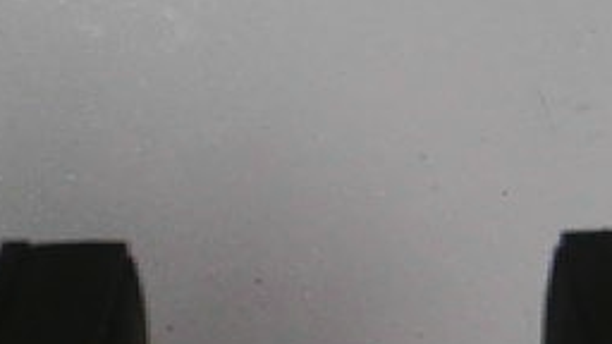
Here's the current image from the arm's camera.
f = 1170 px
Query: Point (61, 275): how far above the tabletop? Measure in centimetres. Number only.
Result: 21.3
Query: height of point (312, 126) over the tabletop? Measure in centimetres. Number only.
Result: 0.0
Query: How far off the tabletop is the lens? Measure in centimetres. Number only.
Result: 31.5
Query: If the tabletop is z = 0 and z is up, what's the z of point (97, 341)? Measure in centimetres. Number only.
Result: 21.9
